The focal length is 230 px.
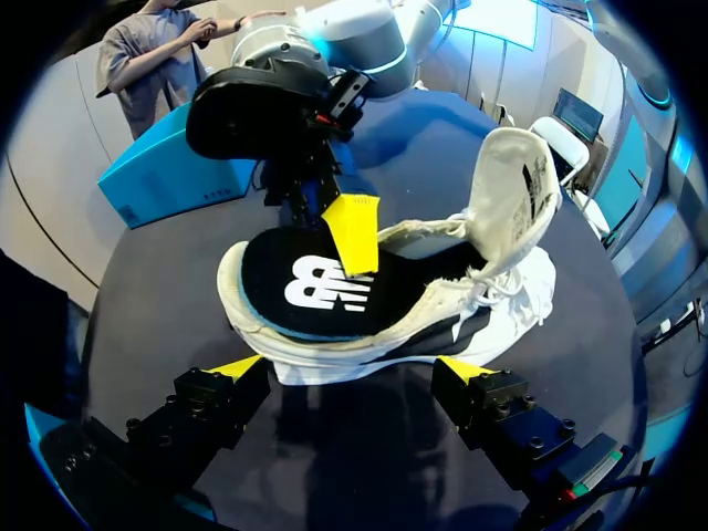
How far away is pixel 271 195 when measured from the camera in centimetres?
17.6

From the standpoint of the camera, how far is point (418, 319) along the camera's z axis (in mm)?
114

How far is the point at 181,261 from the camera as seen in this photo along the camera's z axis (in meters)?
0.261

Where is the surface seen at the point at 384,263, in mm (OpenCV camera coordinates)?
(18, -4, 133)

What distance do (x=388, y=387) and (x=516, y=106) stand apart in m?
2.565

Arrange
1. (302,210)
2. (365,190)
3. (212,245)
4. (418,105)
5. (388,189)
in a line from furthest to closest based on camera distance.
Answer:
(418,105), (388,189), (212,245), (302,210), (365,190)

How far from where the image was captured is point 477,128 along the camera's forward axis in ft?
1.517

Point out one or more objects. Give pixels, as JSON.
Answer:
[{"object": "white padded tongue", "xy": [516, 187]}]

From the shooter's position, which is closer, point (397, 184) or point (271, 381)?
point (271, 381)

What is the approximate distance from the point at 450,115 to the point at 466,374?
0.686 metres

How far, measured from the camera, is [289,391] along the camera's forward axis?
17.6cm

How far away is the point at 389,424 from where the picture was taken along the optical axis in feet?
0.519

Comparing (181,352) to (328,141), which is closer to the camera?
(328,141)

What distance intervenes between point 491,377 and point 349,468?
15.1 centimetres

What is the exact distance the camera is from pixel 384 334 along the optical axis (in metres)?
0.111

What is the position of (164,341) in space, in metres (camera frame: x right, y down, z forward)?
(-0.219, 0.082, 0.198)

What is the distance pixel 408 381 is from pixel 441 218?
0.200 meters

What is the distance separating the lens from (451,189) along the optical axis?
0.311 m
